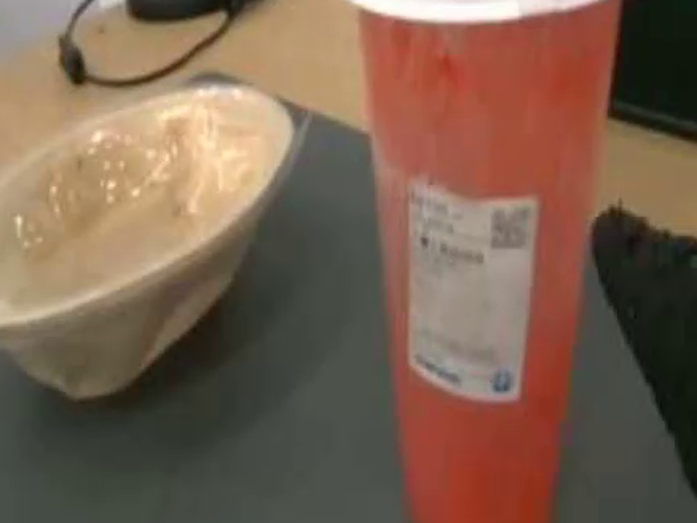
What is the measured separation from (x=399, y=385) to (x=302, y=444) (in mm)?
106

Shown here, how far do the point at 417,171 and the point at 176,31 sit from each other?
0.639m

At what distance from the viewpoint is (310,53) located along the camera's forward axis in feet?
2.400

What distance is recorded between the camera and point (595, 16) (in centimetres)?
22.0

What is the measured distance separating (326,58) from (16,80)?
32.5 cm

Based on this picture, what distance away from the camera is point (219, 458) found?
0.386 m

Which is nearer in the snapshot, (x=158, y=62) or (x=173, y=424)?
(x=173, y=424)

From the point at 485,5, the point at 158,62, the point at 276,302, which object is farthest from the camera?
the point at 158,62

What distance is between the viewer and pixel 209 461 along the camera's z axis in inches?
15.21

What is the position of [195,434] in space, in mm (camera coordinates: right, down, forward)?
(-81, 68, 399)

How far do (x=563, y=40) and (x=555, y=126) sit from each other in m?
0.019

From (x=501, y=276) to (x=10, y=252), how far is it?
0.932 feet

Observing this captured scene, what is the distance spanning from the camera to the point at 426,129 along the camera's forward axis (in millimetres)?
233

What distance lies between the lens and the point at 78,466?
1.272ft

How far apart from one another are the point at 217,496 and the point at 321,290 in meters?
0.135

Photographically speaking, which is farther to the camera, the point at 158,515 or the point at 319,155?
the point at 319,155

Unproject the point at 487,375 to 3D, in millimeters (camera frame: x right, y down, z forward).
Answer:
(44, 28, 267)

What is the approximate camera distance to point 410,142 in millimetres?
240

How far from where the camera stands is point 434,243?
250mm

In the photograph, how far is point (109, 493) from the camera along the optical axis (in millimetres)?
375

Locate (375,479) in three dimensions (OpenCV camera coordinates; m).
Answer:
(0.011, 0.077, 0.373)

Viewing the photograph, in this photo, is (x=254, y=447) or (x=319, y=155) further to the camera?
(x=319, y=155)

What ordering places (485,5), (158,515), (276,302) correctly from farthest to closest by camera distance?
(276,302)
(158,515)
(485,5)
